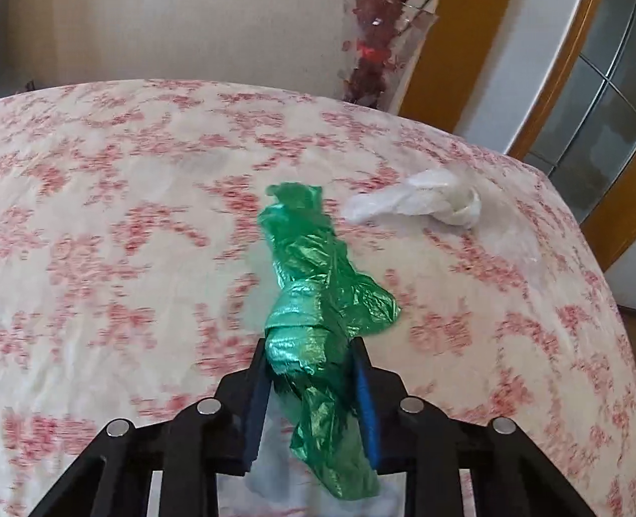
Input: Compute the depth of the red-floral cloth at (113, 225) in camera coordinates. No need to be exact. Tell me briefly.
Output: Approximately 16cm.
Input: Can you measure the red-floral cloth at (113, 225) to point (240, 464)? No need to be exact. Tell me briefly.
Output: Close to 16cm.
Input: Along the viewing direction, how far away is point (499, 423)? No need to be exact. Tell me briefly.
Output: About 6cm.
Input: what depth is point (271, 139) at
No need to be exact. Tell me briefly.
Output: Maybe 24cm.
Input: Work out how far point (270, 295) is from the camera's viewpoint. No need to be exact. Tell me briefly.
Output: Around 15cm.
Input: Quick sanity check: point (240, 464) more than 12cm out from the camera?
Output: no
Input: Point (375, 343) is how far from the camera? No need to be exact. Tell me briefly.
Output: I'd estimate 14cm.
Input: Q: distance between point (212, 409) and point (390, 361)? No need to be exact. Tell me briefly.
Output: I get 9cm.
